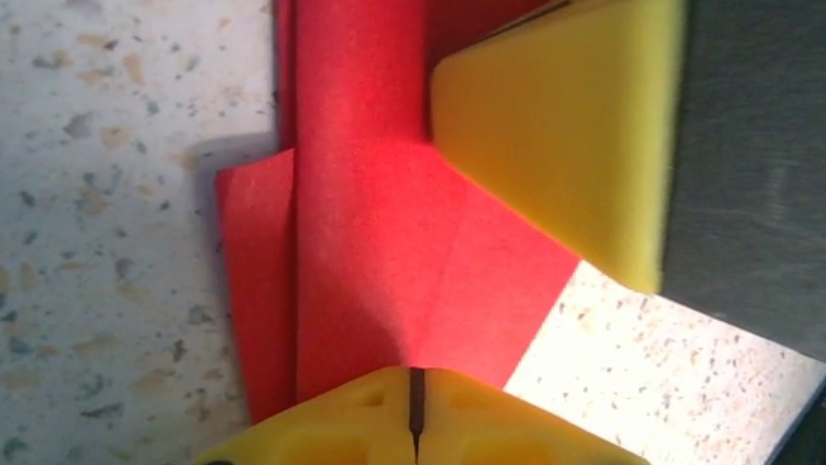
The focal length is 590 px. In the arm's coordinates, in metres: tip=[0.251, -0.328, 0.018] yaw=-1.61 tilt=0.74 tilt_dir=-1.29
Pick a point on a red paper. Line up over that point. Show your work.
Red paper: at (381, 128)
Going straight down, the gripper lands at: (389, 378)
Gap right in the picture: about -0.003 m
Gap up in the picture: about 0.043 m
Picture right, in the arm's axes = (cos(yaw), sin(yaw)) = (cos(-1.61), sin(-1.61)) = (-0.039, -0.999)
Picture up, in the arm's axes = (-sin(yaw), cos(yaw)) = (0.999, -0.039)
Move = gap right * picture right + gap up * picture up = -0.003 * (-0.039, -0.999) + 0.043 * (0.999, -0.039) = (0.043, 0.001) m
New position = tip + move = (0.251, -0.328) + (0.043, 0.001) = (0.294, -0.327) m
Length of the move = sqrt(0.043^2 + 0.001^2) = 0.043 m
Already lined up (within 0.02 m)? 0.043 >= 0.02, so no
